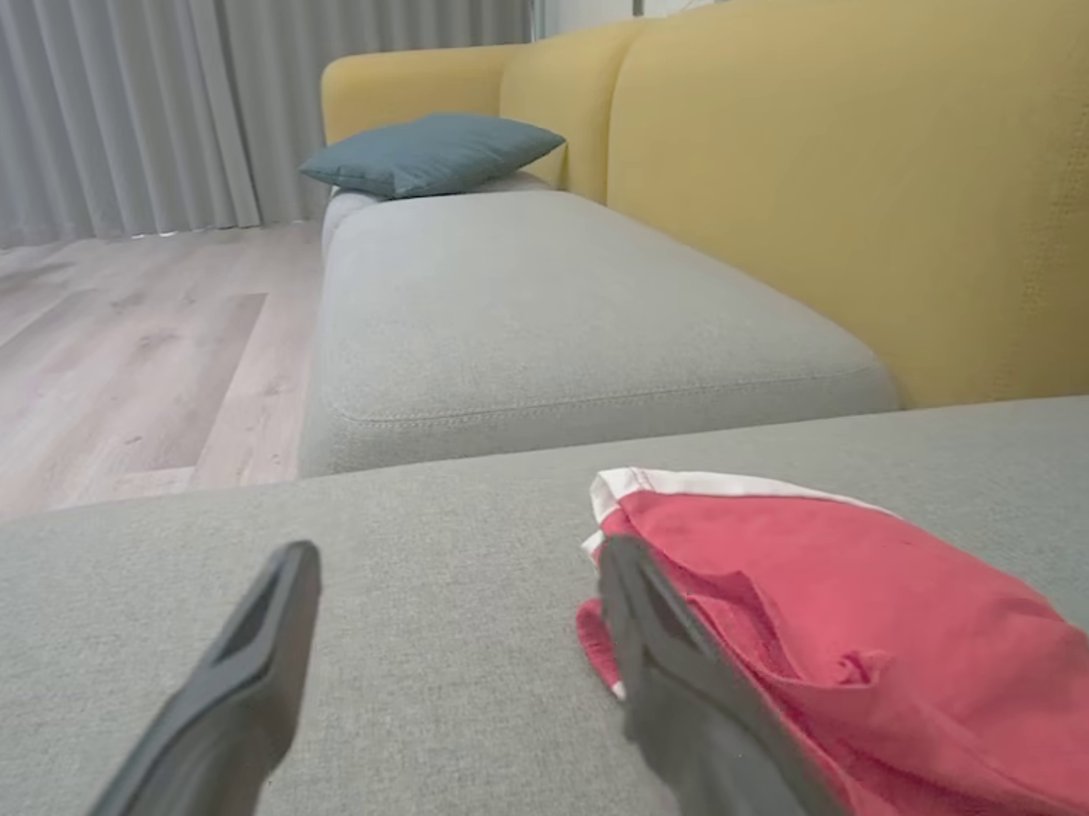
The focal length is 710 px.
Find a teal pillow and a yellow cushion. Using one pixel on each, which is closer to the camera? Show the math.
Teal pillow: at (431, 157), depth ≈ 155.5 cm
Yellow cushion: at (1006, 145), depth ≈ 55.6 cm
Depths: 55.6 < 155.5
Closer: yellow cushion
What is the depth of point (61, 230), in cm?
341.7
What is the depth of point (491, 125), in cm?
168.7
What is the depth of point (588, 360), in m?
0.64
